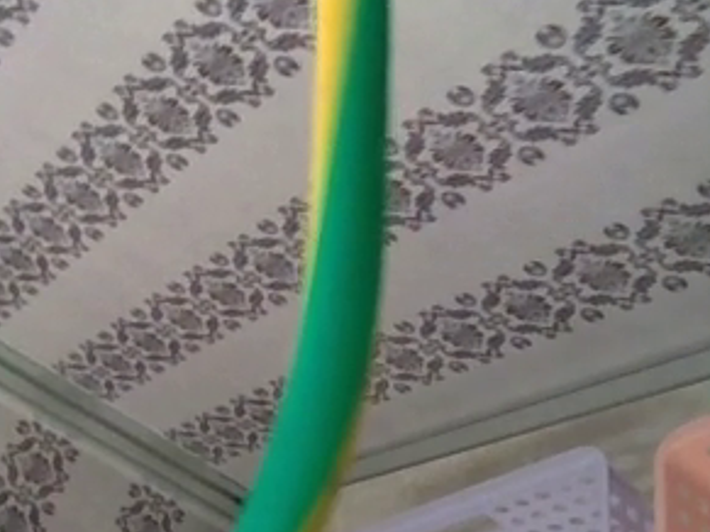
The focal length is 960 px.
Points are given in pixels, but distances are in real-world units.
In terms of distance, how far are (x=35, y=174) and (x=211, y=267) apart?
14.6 cm

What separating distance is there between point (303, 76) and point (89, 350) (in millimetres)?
404

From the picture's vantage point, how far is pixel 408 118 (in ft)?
1.861

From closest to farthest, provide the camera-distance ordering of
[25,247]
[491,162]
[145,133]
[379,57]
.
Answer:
1. [379,57]
2. [491,162]
3. [145,133]
4. [25,247]

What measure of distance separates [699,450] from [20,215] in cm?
49.4

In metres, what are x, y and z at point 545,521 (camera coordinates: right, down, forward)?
(0.110, 0.150, 0.579)

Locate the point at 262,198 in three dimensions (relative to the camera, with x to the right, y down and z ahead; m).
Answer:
(-0.063, -0.045, 0.647)

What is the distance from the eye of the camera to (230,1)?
1.734 ft

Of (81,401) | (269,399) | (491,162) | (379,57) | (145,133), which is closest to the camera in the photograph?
(379,57)

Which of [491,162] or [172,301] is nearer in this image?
[491,162]

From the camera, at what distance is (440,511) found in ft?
1.958

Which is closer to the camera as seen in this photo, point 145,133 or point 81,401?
point 145,133

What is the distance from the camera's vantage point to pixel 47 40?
574 millimetres

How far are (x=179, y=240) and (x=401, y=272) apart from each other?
163 millimetres

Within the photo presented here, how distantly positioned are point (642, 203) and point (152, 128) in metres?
0.299

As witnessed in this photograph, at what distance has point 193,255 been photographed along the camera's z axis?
0.709 meters

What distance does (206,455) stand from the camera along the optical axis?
37.82 inches

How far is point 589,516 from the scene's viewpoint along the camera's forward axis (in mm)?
568

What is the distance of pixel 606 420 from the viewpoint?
66.4 cm

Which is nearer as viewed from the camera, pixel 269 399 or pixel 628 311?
pixel 628 311

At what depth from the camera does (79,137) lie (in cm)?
63.5

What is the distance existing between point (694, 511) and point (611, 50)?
0.757 feet

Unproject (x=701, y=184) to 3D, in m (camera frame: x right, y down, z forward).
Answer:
(0.186, -0.043, 0.562)
